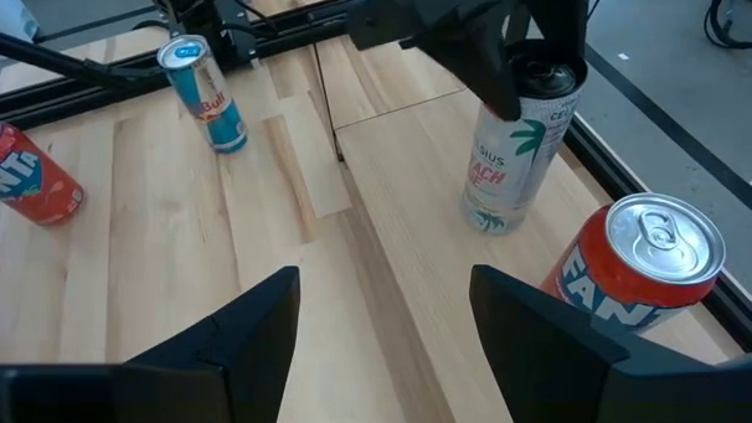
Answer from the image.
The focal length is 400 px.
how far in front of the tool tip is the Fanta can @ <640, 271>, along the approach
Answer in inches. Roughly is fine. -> 3 in
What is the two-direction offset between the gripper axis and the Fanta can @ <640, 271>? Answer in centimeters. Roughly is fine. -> Right: 13 cm; down: 4 cm
